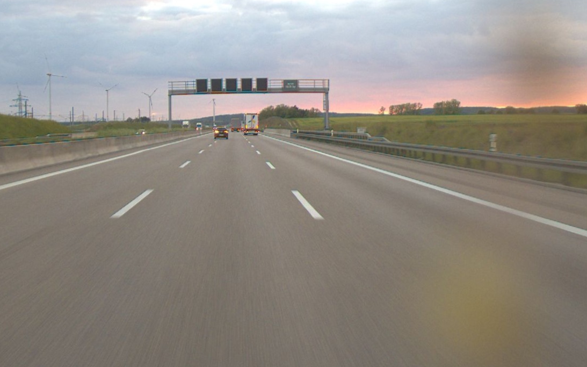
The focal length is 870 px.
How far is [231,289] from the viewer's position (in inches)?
323

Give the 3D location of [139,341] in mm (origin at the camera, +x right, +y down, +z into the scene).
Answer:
(-1109, 1079, 6282)

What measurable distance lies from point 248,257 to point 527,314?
12.6ft

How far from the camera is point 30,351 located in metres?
5.85

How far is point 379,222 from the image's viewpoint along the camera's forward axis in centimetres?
1427

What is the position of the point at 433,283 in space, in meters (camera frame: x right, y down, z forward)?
(1.38, 0.94, 8.73)

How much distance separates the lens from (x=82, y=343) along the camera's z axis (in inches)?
240

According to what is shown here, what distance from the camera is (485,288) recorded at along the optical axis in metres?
8.54

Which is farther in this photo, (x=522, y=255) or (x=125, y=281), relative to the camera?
(x=522, y=255)

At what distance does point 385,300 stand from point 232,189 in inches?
529

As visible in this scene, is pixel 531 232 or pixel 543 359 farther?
pixel 531 232

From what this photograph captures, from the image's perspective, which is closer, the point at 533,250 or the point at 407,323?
the point at 407,323

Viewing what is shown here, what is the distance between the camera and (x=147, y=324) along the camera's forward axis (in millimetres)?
6733

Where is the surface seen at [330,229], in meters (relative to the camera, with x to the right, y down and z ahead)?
(0.54, 0.66, 13.23)

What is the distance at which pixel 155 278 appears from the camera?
8733mm

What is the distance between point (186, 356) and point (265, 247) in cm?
520

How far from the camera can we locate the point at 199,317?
278 inches

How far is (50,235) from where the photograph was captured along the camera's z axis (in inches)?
472

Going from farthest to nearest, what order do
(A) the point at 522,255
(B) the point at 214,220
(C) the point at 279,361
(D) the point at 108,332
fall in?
(B) the point at 214,220
(A) the point at 522,255
(D) the point at 108,332
(C) the point at 279,361

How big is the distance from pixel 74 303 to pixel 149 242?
160 inches

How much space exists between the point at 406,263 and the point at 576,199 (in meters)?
10.4

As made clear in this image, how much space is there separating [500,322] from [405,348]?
51.4 inches

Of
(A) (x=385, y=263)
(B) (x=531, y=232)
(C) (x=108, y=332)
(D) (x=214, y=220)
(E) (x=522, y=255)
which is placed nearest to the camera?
(C) (x=108, y=332)
